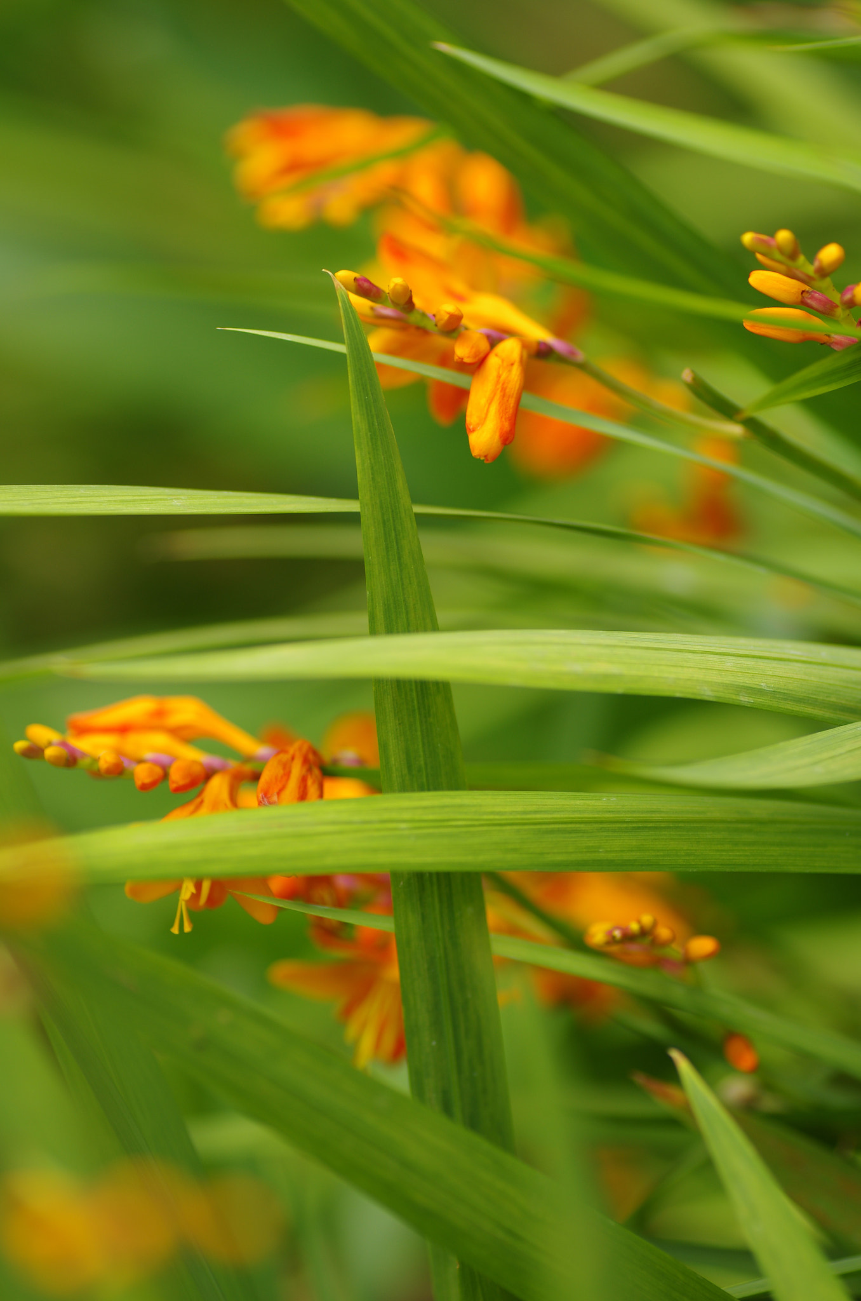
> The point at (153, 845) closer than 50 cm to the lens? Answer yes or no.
Yes.
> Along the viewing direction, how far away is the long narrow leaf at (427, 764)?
Approximately 23.5 cm.
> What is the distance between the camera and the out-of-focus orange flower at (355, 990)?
It's roughly 29.2 cm from the lens.
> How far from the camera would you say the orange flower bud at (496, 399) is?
Estimated at 24.1 cm.
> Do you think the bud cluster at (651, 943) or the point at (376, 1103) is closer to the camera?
The point at (376, 1103).
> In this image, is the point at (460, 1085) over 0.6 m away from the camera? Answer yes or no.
No.
